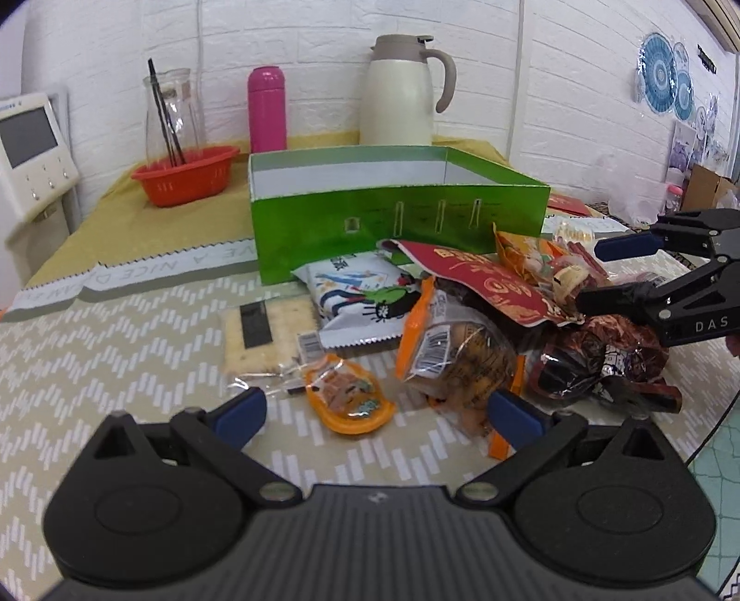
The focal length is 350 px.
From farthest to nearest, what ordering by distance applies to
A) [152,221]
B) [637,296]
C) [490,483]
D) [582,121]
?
[582,121] → [152,221] → [637,296] → [490,483]

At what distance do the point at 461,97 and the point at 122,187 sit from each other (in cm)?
71.5

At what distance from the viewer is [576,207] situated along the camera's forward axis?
48.7 cm

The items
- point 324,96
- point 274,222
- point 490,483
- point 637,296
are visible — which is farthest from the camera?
point 324,96

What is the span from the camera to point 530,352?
187mm

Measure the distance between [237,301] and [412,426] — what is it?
158 mm

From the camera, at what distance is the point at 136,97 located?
42.3cm

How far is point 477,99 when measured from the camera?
25.29 inches

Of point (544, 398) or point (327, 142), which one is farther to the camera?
point (327, 142)

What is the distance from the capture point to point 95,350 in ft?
0.601

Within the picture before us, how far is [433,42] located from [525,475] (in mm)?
751

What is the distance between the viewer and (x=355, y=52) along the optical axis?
52.0 cm

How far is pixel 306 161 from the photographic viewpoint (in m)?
0.403

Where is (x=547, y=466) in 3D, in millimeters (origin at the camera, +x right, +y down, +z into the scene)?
(39, 38, 68)

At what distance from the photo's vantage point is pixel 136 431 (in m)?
0.070

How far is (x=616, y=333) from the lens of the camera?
8.21 inches

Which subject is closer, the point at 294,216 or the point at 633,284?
the point at 633,284

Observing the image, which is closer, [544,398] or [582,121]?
[544,398]

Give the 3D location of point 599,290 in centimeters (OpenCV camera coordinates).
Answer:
(13.5, -1.1, 18.3)

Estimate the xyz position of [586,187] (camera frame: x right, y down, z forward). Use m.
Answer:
(0.622, -0.365, 0.870)

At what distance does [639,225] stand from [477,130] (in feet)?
1.679

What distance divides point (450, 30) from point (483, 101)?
18.2cm

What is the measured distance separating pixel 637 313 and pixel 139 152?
2.455 ft
